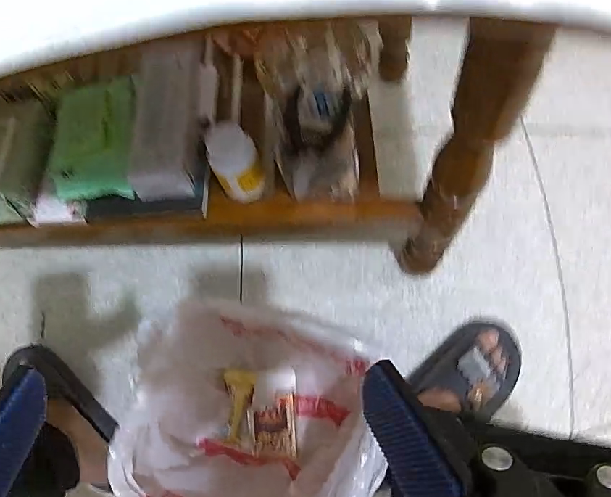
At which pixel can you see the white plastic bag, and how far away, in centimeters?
(245, 437), 53.1 centimeters

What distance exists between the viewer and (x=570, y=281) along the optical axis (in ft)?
1.982

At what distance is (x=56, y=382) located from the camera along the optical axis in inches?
20.79

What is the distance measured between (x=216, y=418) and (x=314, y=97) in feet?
1.309

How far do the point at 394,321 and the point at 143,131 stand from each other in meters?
0.406

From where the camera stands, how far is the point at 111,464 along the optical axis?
35.0 centimetres

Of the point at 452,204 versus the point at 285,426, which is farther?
the point at 285,426

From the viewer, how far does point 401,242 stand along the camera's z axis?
25.31 inches

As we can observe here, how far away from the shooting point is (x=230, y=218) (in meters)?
0.483

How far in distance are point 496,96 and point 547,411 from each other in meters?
0.486

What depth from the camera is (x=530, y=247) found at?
627mm

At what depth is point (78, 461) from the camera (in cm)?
45.4

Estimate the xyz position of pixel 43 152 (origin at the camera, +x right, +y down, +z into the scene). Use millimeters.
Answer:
(-340, -131, 505)

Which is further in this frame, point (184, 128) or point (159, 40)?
point (184, 128)

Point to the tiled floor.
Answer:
(607, 256)

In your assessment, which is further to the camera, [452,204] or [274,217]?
[274,217]

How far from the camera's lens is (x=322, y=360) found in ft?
1.544

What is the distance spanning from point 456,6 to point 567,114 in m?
0.734

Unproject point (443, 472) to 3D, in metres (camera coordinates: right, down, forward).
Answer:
(0.028, 0.042, 0.075)
